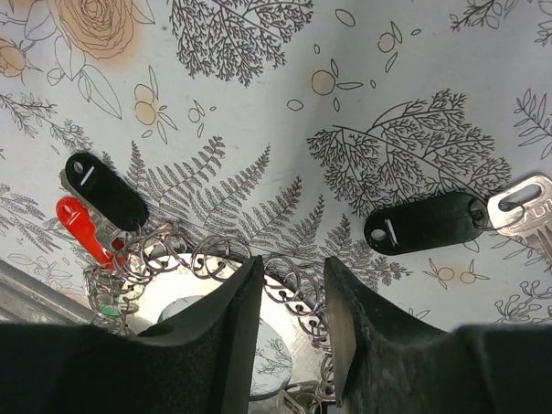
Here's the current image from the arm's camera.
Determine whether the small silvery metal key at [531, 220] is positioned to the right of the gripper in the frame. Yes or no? Yes.
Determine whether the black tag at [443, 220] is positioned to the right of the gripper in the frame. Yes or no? Yes.
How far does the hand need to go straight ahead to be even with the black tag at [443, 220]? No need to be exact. It's 0.01 meters.
